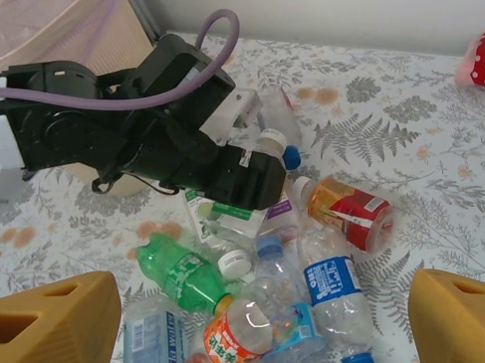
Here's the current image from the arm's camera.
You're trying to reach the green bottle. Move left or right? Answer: Left
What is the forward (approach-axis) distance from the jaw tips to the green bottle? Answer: 273mm
